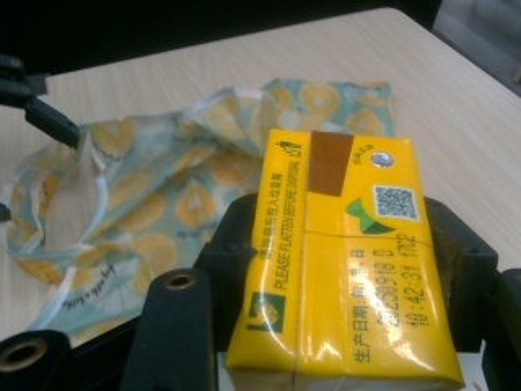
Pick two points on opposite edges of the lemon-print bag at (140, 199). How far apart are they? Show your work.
Real size ≈ 34.1 cm
Edges: (27, 271), (324, 83)
Size in pixels = √((324 − 27)² + (271 − 83)²) = 352 px
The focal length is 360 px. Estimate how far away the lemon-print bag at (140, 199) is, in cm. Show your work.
Depth = focal length × real size / size in pixels = 360 × 34.1 / 352 = 34.9 cm
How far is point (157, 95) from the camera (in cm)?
43.7
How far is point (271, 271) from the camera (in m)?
0.075
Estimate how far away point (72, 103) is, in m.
0.422
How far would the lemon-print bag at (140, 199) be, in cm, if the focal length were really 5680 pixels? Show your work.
Depth = focal length × real size / size in pixels = 5680 × 34.1 / 352 = 550.2 cm
